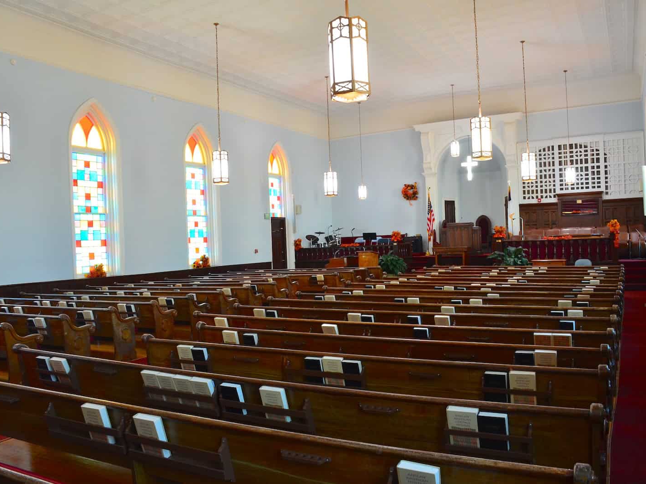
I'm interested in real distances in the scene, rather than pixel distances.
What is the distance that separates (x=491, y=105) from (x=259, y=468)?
51.9 ft

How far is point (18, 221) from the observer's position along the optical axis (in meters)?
8.95

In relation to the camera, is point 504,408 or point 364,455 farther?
point 504,408

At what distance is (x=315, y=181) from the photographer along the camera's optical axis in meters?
17.4

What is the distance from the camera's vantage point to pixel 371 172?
17604mm

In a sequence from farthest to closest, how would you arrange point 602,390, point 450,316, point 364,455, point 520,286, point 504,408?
1. point 520,286
2. point 450,316
3. point 602,390
4. point 504,408
5. point 364,455

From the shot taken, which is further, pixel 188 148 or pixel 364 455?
pixel 188 148

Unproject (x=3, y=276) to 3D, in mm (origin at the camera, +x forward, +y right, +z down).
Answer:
(8665, -5225, 557)

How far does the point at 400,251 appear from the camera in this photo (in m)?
15.2

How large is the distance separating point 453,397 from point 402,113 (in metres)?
15.4

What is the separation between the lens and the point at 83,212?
10343 millimetres

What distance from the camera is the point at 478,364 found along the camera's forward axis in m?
2.57

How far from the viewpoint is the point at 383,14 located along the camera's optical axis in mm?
10075

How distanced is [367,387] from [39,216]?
834cm

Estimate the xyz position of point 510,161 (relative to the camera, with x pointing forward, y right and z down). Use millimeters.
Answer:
(15514, 5505, -2356)

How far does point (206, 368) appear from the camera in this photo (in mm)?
3428

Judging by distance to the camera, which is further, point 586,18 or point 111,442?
point 586,18

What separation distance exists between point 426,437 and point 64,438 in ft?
5.22

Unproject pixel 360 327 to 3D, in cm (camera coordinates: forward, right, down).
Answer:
(409, 29, 66)

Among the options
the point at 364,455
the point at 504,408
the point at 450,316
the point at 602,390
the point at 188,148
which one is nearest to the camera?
the point at 364,455

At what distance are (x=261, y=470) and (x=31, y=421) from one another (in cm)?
132

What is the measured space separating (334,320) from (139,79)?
894 cm

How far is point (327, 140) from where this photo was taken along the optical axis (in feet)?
59.4
